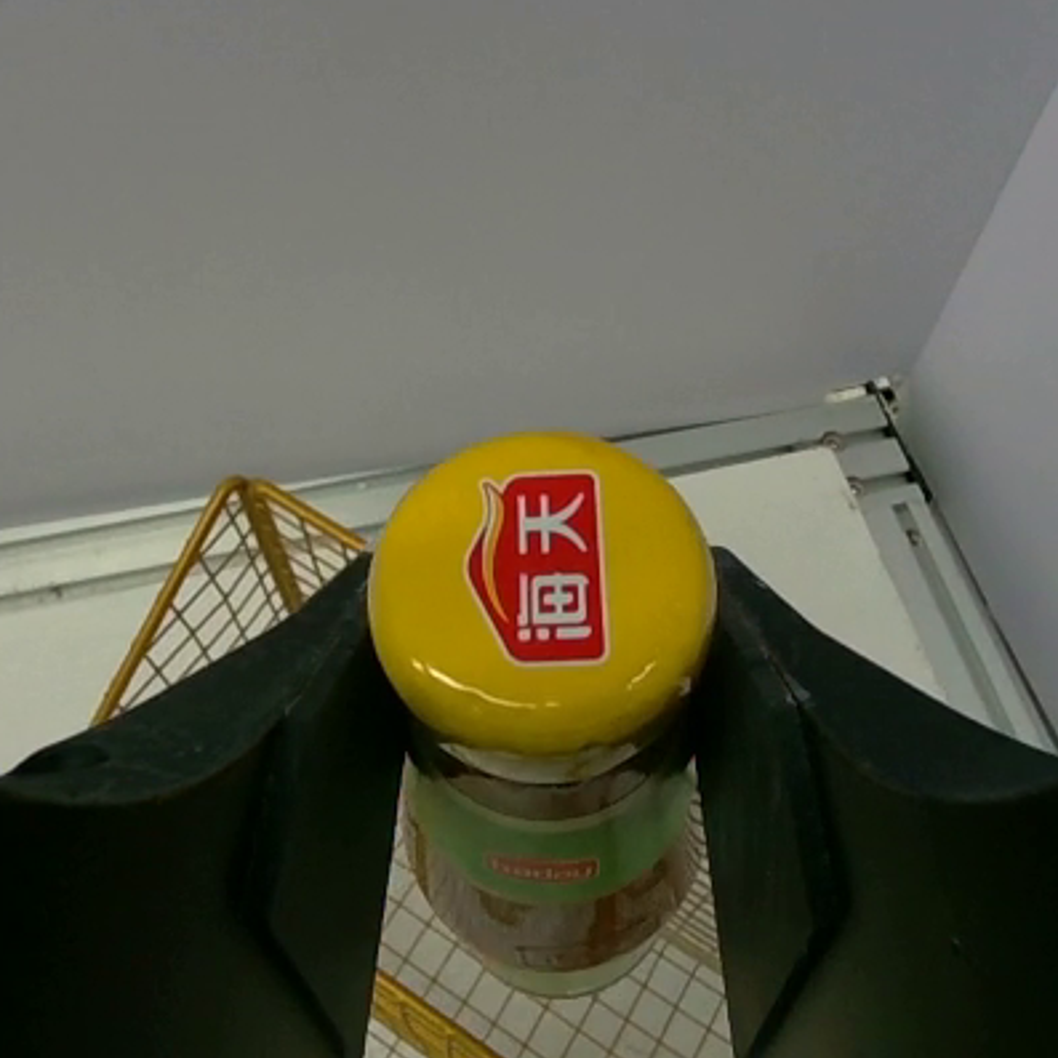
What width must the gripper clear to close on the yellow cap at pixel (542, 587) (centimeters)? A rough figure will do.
3

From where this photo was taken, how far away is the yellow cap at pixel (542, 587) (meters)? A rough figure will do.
0.10

